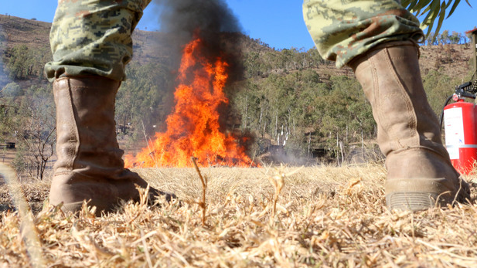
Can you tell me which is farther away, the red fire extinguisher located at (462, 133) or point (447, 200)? the red fire extinguisher located at (462, 133)
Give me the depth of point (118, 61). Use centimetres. 140.4 cm
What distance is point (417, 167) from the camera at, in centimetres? 125.2 cm
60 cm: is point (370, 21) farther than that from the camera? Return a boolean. true
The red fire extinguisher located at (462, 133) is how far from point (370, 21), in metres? 1.852 m
